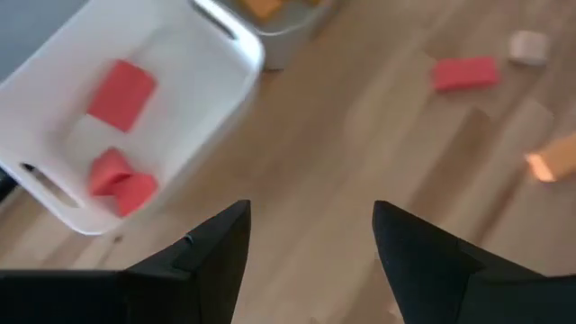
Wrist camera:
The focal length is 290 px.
> With depth held fixed, what translation aligns the gripper with the white bin at pixel (189, 41) in cm?
11.7 to the left, 7.3 up
> Which is closer to the gripper's fingertips, the orange-yellow block at pixel (551, 161) or the red block at pixel (124, 90)?
red block
> Identify whether the small pale cube at pixel (528, 41) is left or right of the gripper in the image.
right
> Measured only along the gripper's pointing direction, how far away from the fingertips is the white bin at pixel (189, 41) in cm?
23.6
> Which vertical way does the arm shift, in its camera's picture, to aim straight at the small pale cube at pixel (528, 41)?
up
